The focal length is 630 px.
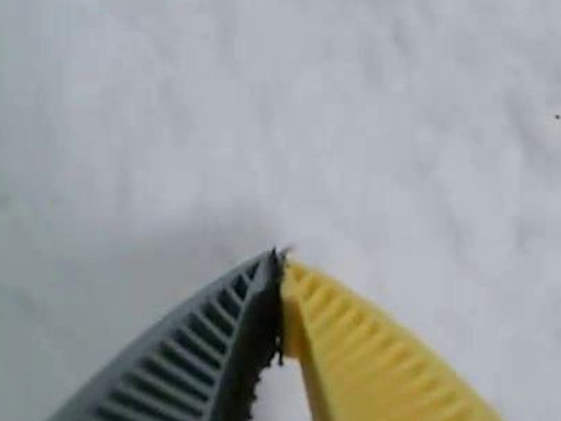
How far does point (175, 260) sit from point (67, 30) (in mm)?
63

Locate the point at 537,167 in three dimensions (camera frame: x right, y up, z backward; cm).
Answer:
(5.8, 1.0, -13.9)

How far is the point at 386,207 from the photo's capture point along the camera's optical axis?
0.469ft

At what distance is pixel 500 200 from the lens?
0.140m

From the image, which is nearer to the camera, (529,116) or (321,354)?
(321,354)

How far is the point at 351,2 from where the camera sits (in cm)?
14.8

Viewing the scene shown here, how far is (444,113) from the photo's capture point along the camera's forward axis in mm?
143

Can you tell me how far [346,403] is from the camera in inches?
3.62

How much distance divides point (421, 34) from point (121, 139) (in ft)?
0.247

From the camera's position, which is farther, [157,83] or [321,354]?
[157,83]

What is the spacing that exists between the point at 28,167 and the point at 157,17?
0.154 ft

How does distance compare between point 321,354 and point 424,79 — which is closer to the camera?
point 321,354

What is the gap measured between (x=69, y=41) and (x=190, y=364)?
0.309 feet

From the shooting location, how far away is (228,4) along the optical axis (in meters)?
0.151

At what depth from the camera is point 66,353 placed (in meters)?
0.149

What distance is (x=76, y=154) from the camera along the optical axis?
15.3 centimetres

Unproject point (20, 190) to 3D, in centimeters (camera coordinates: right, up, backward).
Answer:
(-6.1, 0.5, -15.4)

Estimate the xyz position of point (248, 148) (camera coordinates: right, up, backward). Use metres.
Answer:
(-0.008, 0.014, -0.148)

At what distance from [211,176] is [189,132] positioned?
1.2cm

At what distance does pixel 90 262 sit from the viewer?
5.93 inches

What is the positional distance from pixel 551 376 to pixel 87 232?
10.9cm
